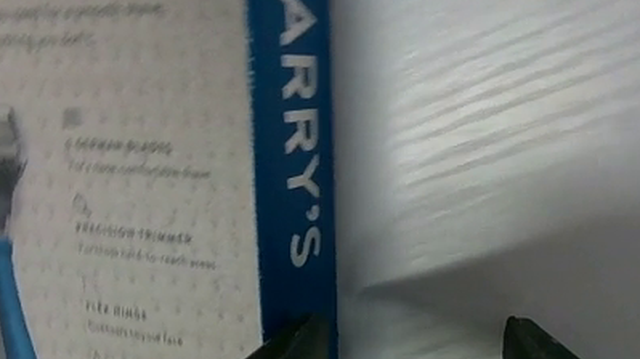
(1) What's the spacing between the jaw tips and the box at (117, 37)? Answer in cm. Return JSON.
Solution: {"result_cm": 9}
